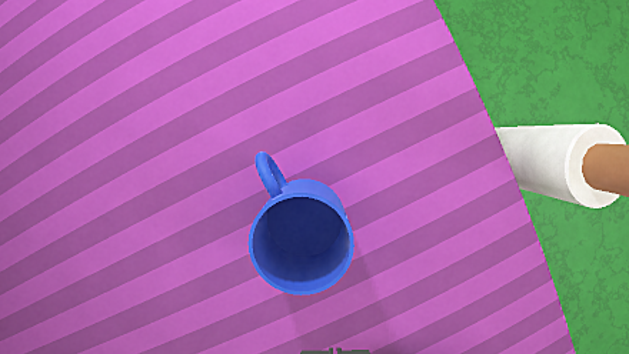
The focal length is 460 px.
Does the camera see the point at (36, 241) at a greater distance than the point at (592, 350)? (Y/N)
N

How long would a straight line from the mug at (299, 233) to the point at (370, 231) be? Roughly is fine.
around 70 mm

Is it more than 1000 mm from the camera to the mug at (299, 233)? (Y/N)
N

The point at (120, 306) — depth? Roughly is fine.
around 452 mm

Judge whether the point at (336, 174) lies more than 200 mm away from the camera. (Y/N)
Y

